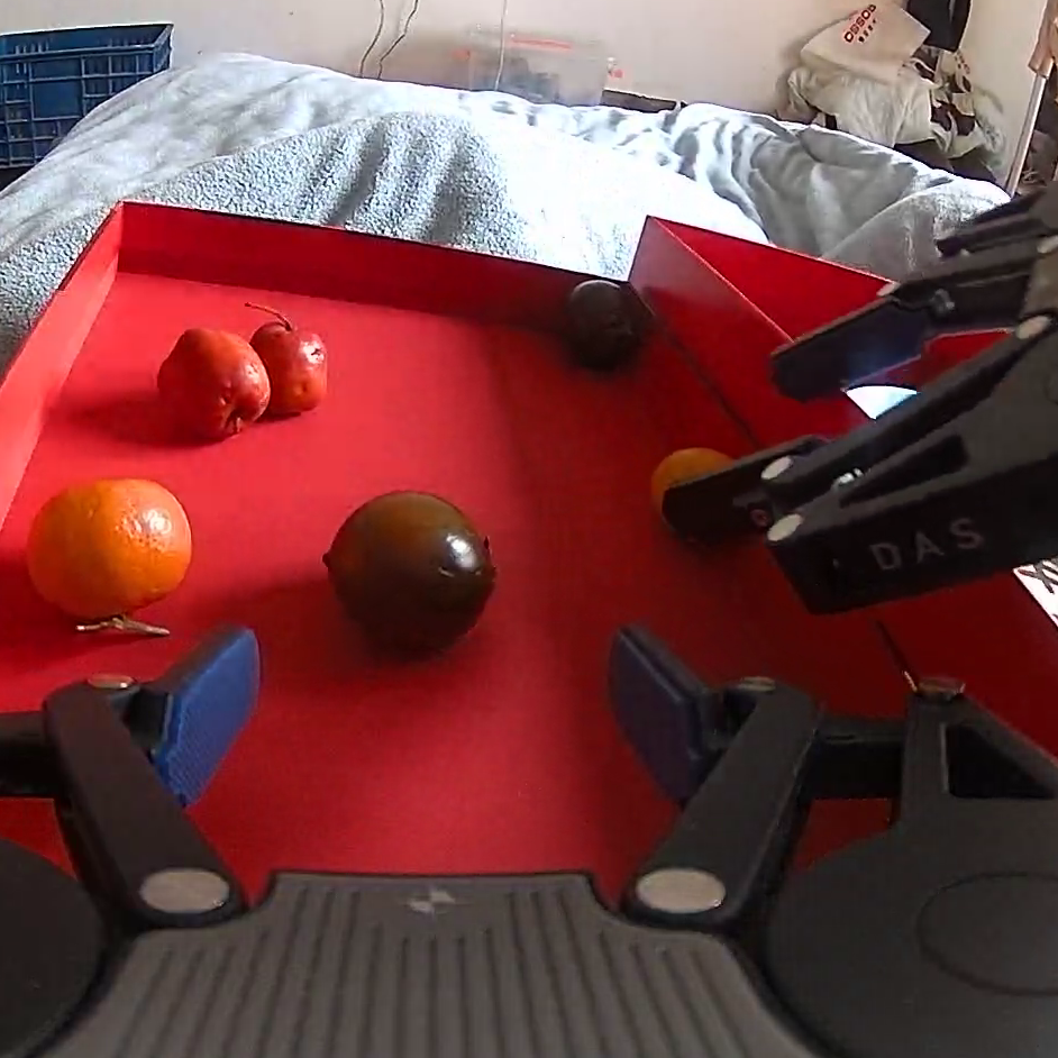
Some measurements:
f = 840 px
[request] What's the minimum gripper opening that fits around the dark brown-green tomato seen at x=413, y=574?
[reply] roughly 3.8cm
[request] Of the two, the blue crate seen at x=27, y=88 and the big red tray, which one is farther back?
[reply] the blue crate
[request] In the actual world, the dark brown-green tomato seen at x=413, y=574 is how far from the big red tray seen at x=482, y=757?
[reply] roughly 4.6cm
